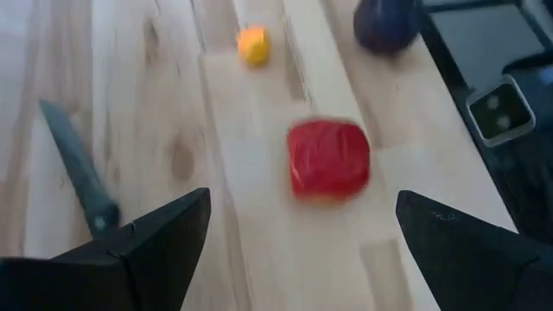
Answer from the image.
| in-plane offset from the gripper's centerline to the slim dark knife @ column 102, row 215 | Left by 130 millimetres and down by 46 millimetres. |
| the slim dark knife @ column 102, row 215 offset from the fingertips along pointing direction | 67 millimetres. |
